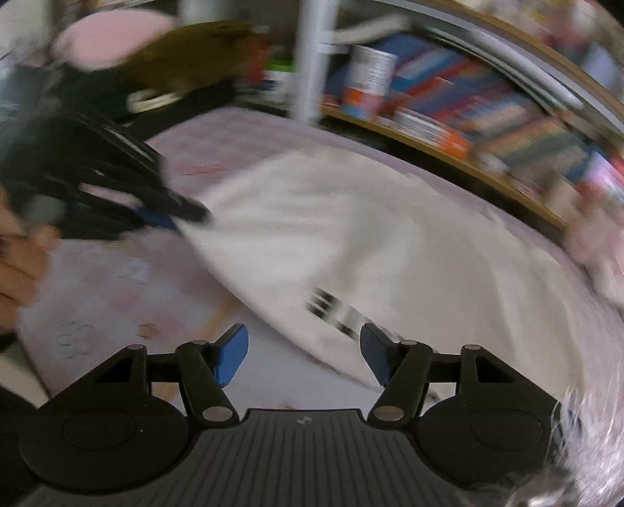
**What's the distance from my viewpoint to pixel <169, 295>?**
about 248 mm

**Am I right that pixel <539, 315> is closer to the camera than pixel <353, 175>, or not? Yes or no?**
yes

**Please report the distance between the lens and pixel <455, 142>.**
about 462 mm

